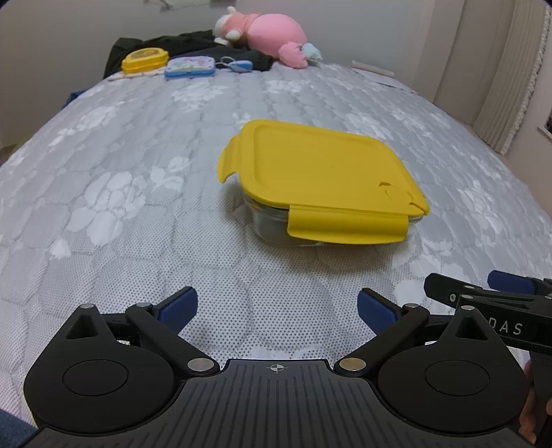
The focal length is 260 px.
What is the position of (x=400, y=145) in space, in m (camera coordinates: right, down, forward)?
(0.258, -0.170, 0.475)

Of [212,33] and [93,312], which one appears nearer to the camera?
[93,312]

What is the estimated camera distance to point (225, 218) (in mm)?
262

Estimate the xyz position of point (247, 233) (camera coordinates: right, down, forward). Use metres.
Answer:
(-0.028, 0.006, 0.255)

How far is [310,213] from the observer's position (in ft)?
0.64

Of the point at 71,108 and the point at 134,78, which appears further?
the point at 134,78

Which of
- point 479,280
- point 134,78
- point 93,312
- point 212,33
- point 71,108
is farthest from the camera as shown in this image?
point 212,33

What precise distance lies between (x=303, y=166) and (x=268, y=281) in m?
0.11

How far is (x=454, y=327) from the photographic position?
0.228 ft

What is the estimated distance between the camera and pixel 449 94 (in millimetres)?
1231

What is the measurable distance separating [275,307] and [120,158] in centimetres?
29.6

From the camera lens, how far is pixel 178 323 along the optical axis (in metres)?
0.12

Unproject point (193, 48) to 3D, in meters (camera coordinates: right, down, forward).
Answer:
(-0.301, -0.652, 0.742)

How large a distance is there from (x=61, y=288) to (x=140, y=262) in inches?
3.38

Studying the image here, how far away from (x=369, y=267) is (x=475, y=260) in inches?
7.11

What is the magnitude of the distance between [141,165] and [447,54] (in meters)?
1.72

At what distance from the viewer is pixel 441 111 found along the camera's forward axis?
0.88m

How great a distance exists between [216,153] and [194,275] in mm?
199

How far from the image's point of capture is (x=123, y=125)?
1.254 ft

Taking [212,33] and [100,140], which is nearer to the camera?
[100,140]

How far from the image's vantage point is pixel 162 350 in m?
0.07

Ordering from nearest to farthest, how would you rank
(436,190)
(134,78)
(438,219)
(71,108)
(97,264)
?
(97,264)
(438,219)
(436,190)
(71,108)
(134,78)

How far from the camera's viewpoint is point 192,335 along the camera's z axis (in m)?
0.17
